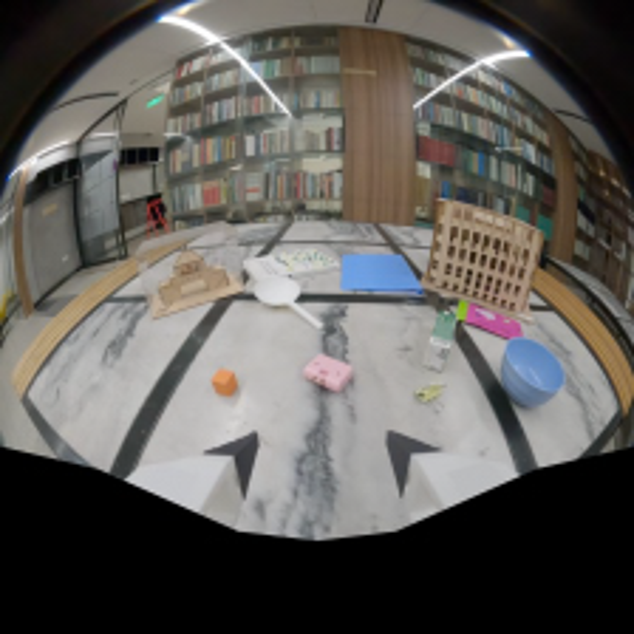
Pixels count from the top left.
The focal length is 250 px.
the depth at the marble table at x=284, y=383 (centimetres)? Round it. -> 38 centimetres
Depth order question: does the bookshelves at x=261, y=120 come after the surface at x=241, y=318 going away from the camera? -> yes
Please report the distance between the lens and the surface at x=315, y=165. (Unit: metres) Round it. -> 2.28 metres
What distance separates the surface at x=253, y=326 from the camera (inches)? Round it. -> 21 inches
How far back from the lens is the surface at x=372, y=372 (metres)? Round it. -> 0.40 metres
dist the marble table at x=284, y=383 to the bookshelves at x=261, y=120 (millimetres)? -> 2609 millimetres
